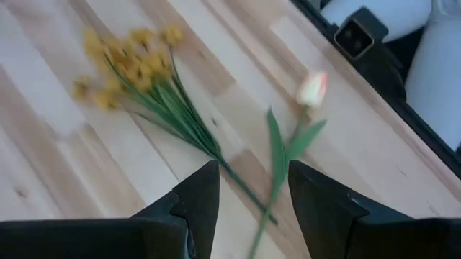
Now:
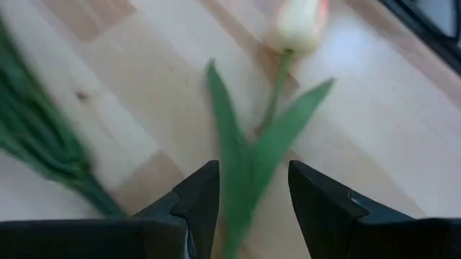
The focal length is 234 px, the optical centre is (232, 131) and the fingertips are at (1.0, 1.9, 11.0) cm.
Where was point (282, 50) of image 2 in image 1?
[303, 105]
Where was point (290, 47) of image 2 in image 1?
[307, 104]
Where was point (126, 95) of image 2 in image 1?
[233, 123]
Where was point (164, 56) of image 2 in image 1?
[248, 104]
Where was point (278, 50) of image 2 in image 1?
[301, 104]
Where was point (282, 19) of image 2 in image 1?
[303, 90]
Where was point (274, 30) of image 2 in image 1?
[300, 95]
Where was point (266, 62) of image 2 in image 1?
[295, 108]
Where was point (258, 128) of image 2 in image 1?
[290, 139]
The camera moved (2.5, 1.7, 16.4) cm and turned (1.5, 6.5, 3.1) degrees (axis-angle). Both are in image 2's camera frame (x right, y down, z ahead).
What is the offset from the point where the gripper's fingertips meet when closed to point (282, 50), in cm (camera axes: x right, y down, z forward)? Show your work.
In image 1: (303, 105)
Lens distortion: small
With the camera's turn undone = (303, 105) rotated by (-1.5, -6.5, -3.1) degrees = (273, 109)
Shift in y = 109 − 50 = 59 px
Pixels from centre = 109 − 131 = -22 px
Depth = (focal length × move down − pixels from centre × move ahead) ÷ shift = (234 × 1.7 − (-22) × 16.4) ÷ 59 = (397.8 − (-360.8)) ÷ 59 = 758.6 ÷ 59 = 12.9 cm
Right of the camera = (x − centre x) × depth ÷ focal length = (282 − 232) × 12.9 ÷ 234 = 2.8 cm
Down from the camera = (y − centre y) × depth ÷ focal length = (50 − 131) × 12.9 ÷ 234 = -4.5 cm
Offset = (right, down, depth) − fingertips = (2.8, -4.5, 12.9) − (1.0, 1.9, 11.0) = (1.8, -6.4, 1.9) cm
Between the fingers? no
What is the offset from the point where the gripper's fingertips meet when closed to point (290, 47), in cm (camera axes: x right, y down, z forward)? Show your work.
In image 1: (307, 104)
Lens distortion: small
With the camera's turn undone = (307, 104) rotated by (-1.5, -6.5, -3.1) degrees = (277, 108)
Shift in y = 108 − 47 = 61 px
Pixels from centre = 108 − 131 = -23 px
Depth = (focal length × move down − pixels from centre × move ahead) ÷ shift = (234 × 1.7 − (-23) × 16.4) ÷ 61 = (397.8 − (-377.2)) ÷ 61 = 775 ÷ 61 = 12.7 cm
Right of the camera = (x − centre x) × depth ÷ focal length = (290 − 232) × 12.7 ÷ 234 = 3.1 cm
Down from the camera = (y − centre y) × depth ÷ focal length = (47 − 131) × 12.7 ÷ 234 = -4.6 cm
Offset = (right, down, depth) − fingertips = (3.1, -4.6, 12.7) − (1.0, 1.9, 11.0) = (2.1, -6.5, 1.7) cm
Between the fingers? no
